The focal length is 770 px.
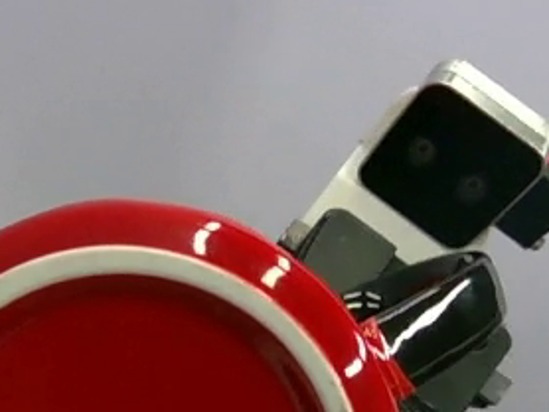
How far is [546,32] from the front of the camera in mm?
775

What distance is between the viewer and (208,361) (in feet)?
0.36

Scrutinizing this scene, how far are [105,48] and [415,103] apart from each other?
1.981 ft

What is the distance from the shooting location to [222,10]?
0.78 meters

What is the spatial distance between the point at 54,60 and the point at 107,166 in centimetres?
12.0

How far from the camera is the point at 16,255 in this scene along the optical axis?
0.11 m

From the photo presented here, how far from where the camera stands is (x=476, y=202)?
0.799 feet

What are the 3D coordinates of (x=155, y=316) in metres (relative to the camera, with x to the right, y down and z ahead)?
(-0.017, 0.016, 0.110)

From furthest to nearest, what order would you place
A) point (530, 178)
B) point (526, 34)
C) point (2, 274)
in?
point (526, 34), point (530, 178), point (2, 274)

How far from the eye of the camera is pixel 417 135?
240mm

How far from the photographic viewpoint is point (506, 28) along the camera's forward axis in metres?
0.78

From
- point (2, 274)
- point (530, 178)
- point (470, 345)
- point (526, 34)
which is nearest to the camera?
point (2, 274)

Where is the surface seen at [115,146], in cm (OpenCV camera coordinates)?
(-16.4, -6.0, 79.4)

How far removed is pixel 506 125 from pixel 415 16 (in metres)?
0.57

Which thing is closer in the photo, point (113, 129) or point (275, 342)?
point (275, 342)

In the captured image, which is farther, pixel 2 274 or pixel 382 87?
pixel 382 87

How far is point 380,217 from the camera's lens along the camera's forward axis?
0.821 feet

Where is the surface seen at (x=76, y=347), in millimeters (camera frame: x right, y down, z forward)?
(-29, 21, 108)

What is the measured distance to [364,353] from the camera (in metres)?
0.12

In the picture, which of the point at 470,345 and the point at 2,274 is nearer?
the point at 2,274

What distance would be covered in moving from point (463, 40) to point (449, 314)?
617mm

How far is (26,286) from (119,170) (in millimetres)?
704

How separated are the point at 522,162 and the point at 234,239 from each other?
14.7 cm
